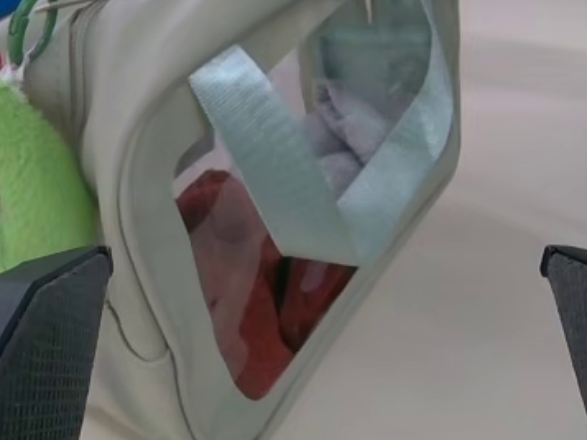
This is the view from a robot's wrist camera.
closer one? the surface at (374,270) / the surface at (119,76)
The surface at (119,76).

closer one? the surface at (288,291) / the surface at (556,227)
The surface at (288,291).

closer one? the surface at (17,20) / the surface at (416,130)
The surface at (17,20).

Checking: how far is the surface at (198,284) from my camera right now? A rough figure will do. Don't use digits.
Twenty centimetres.

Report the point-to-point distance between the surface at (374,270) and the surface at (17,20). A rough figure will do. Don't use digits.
Nineteen centimetres.

